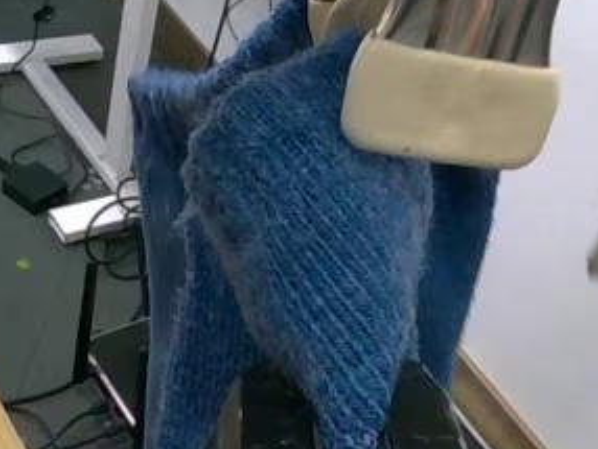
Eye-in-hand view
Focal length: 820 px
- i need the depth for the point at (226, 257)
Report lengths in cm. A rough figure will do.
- 9 centimetres
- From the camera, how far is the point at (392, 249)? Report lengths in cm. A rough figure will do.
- 9 centimetres
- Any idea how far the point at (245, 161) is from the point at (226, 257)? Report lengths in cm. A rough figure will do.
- 1 centimetre
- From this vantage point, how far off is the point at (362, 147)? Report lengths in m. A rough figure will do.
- 0.09 metres
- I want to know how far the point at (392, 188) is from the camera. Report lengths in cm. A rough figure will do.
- 9 centimetres
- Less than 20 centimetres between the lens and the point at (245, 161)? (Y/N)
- Y
